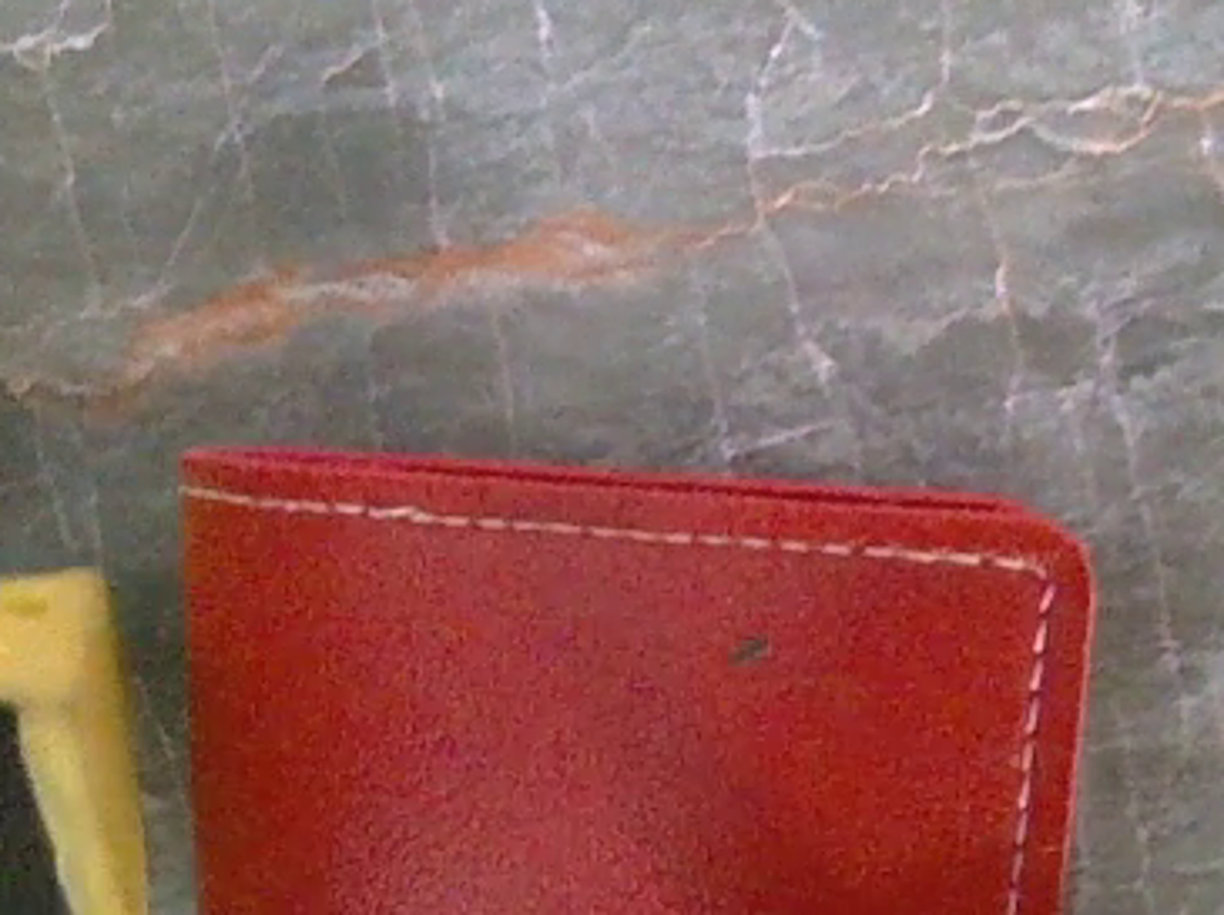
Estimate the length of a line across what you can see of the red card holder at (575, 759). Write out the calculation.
Actual size ≈ 7.0 cm
Opposite edges: (200, 844), (1073, 777)
Size in the image = √((1073 − 200)² + (844 − 777)²) = 876 px
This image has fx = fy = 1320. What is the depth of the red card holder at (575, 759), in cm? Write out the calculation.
Distance = focal length × actual size / size in the image = 1320 × 7.0 / 876 = 10.5 cm
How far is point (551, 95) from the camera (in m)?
0.11
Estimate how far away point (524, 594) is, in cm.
9.5
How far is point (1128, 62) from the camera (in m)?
0.10
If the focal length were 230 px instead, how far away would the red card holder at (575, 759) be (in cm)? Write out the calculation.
Distance = focal length × actual size / size in the image = 230 × 7.0 / 876 = 1.8 cm
